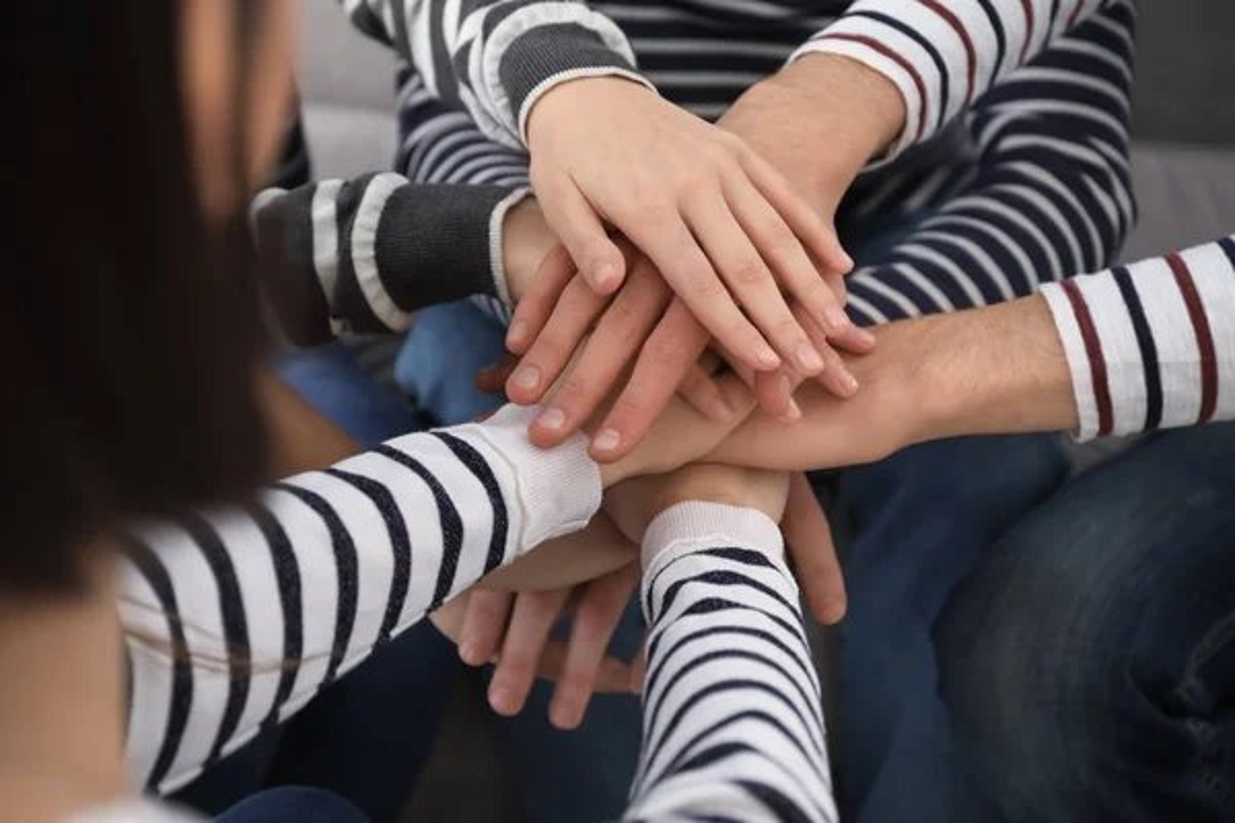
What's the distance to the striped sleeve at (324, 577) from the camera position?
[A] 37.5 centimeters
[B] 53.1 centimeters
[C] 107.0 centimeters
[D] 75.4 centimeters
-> D
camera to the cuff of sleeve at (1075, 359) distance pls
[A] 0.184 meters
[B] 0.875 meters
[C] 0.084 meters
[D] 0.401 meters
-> B
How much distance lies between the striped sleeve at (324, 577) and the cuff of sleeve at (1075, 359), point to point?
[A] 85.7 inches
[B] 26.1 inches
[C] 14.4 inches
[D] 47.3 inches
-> C
